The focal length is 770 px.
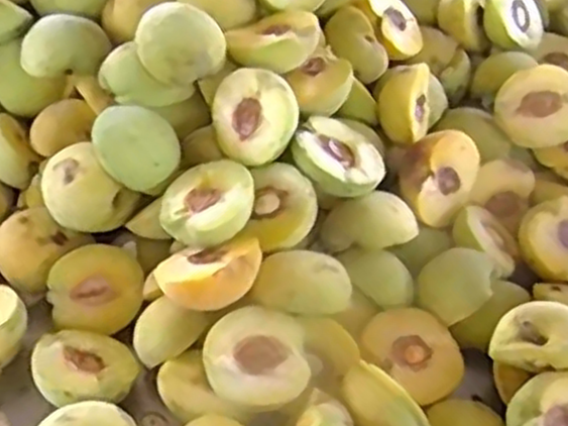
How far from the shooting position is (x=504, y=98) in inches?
22.32

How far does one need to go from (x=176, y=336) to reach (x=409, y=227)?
0.162m

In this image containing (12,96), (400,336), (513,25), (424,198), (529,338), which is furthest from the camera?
(513,25)

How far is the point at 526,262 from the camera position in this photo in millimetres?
523

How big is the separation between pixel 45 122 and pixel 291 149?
0.607 ft

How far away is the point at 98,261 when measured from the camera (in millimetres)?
497

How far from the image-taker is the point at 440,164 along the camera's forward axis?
0.515m

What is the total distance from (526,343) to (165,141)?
0.246 meters

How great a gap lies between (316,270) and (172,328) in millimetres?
92

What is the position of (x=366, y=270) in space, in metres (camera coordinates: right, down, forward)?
(0.051, 0.035, 0.476)

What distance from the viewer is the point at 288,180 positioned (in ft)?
1.567

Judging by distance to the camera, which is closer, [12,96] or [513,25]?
[12,96]

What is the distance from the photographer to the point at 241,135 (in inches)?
19.23

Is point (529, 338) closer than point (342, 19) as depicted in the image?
Yes

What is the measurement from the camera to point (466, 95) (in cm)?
63.2

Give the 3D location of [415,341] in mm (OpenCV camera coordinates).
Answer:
(78, 77, 455)

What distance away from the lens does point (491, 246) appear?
510 mm

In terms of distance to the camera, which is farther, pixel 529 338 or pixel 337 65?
pixel 337 65

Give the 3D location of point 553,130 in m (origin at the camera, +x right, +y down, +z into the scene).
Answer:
(0.197, -0.060, 0.556)

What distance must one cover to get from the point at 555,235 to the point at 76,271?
32.0cm

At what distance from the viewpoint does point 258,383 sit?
0.417 metres

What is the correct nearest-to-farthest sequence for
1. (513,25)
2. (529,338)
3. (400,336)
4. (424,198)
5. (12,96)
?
(529,338) < (400,336) < (424,198) < (12,96) < (513,25)

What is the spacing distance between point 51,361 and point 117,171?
0.120 m
